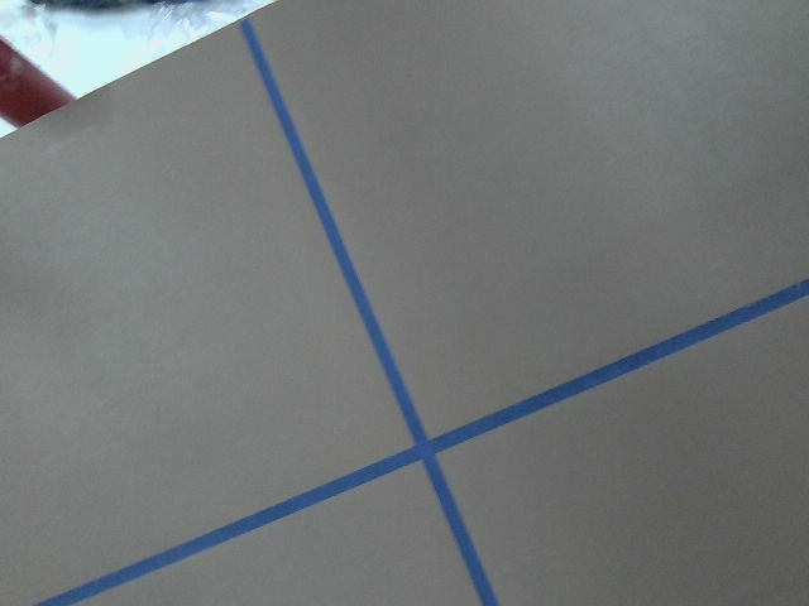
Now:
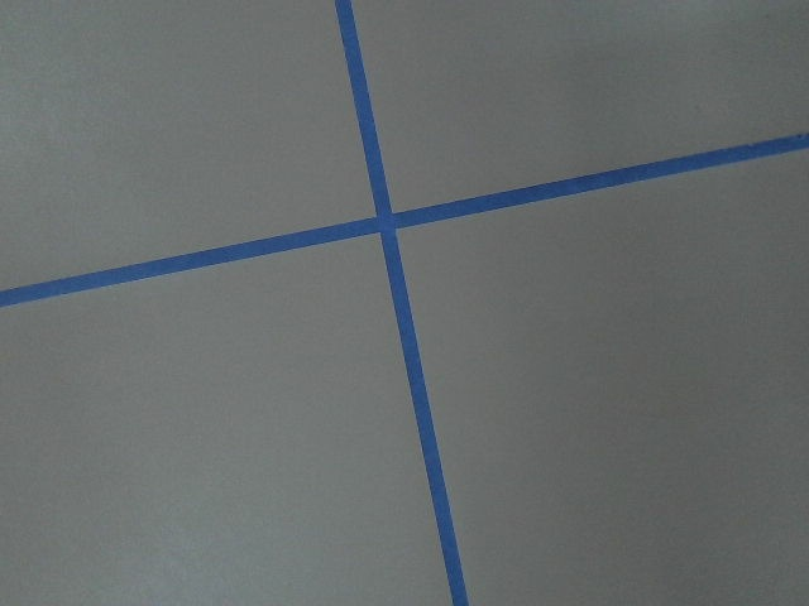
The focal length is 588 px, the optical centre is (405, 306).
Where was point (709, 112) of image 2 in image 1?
[731, 261]
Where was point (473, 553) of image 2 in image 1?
out of view
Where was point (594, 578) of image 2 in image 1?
out of view
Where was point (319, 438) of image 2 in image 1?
out of view
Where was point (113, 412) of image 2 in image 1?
out of view
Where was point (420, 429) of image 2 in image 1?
out of view
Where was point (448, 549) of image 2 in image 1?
out of view
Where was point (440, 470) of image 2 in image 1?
out of view
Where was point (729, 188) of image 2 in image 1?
[772, 324]
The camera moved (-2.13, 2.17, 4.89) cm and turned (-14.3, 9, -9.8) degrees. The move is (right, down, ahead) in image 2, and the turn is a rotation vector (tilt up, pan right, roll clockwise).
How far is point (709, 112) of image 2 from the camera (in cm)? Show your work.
In image 1: (731, 261)
Lens distortion: small
Without the rotation = (731, 261) rotated by (14.3, -9, 9.8) degrees = (644, 165)
Parallax in x = 644 - 709 = -65 px
Pixels from centre = 644 - 405 = 239 px
Depth = (focal length × move right - pixels from centre × move ahead) / parallax = (588 × (-2.13) - 239 × 4.89) / (-65) = (-1252.44 - 1168.71) / (-65) = -2421.15 / (-65) = 37.2 cm
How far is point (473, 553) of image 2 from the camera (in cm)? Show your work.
In image 1: out of view, so can't triangulate
Estimated depth ≈ 38.2 cm
